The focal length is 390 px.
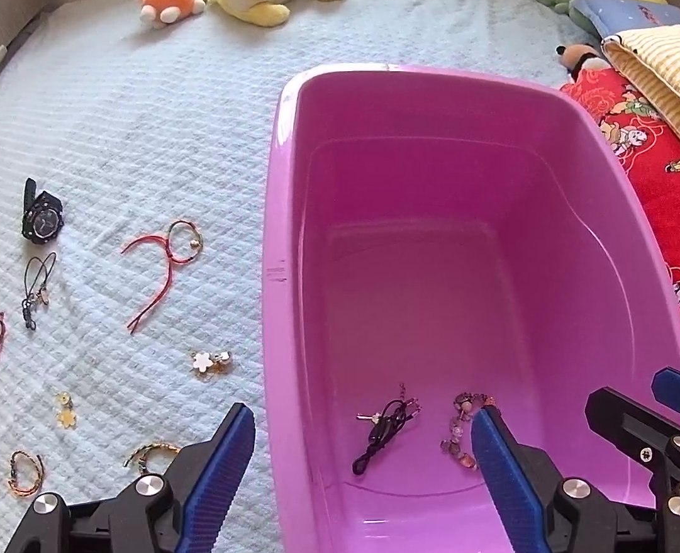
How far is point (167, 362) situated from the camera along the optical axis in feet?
1.13

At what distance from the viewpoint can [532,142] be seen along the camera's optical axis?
302 millimetres

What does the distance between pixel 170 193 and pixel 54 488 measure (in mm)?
364

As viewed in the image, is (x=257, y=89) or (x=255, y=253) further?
(x=257, y=89)

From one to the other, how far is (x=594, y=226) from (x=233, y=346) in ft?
1.11

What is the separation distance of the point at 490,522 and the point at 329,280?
0.28m

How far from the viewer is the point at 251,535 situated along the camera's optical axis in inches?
11.03

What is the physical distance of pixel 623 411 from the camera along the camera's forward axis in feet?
0.35

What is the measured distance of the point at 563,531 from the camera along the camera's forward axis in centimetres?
5.8

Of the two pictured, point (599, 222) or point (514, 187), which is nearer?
point (599, 222)

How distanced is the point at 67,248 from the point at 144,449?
26.4cm

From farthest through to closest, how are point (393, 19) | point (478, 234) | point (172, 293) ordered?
1. point (393, 19)
2. point (478, 234)
3. point (172, 293)

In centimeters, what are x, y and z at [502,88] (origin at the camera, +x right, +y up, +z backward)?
(12.6, 15.3, -26.2)

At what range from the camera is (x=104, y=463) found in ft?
0.98

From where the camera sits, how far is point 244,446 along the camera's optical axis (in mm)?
106

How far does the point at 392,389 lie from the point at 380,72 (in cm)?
26.7

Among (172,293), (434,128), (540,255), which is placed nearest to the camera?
(434,128)

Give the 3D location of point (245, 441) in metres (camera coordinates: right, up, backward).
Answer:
(-0.030, -0.049, -0.107)

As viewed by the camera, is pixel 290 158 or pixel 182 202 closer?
pixel 290 158

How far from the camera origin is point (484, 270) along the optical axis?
39.4 centimetres

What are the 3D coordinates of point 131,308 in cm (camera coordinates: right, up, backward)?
(-22.2, -3.0, -36.6)

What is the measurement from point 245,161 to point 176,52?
331 millimetres

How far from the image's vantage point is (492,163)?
334mm
